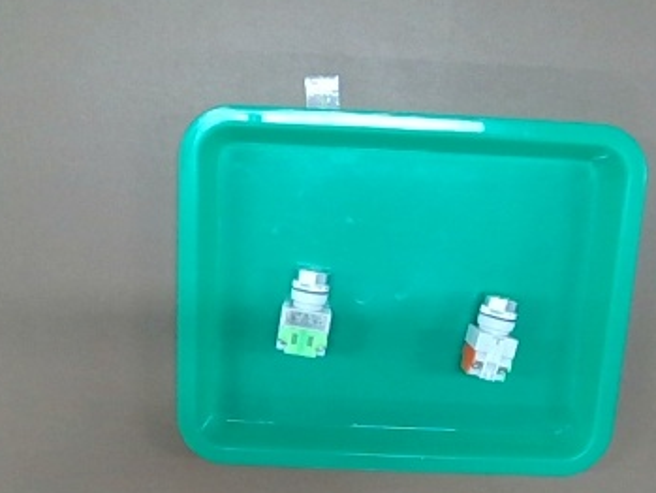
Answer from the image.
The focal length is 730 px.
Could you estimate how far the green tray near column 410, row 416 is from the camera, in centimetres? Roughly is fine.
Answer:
Roughly 57 centimetres
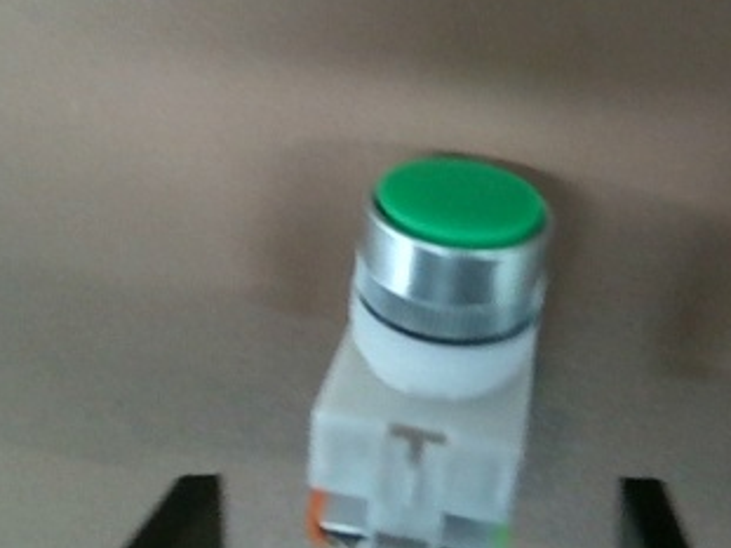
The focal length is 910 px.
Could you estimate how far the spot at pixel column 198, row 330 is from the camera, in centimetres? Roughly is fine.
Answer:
Roughly 17 centimetres
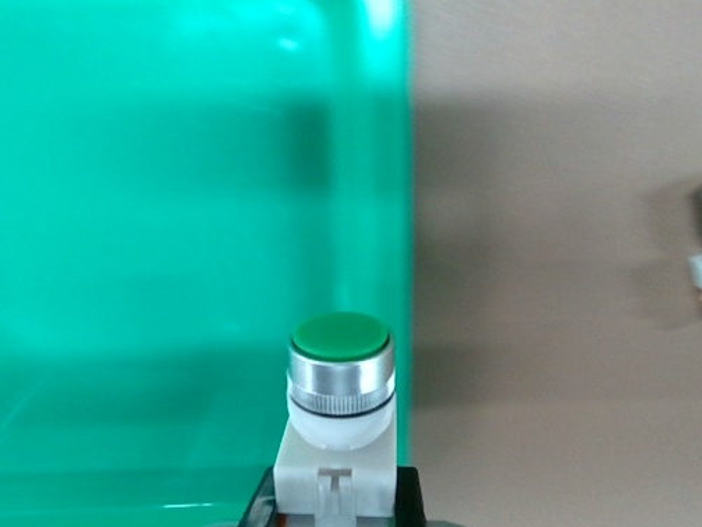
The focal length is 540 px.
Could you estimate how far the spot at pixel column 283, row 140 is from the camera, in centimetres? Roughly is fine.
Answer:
Roughly 20 centimetres
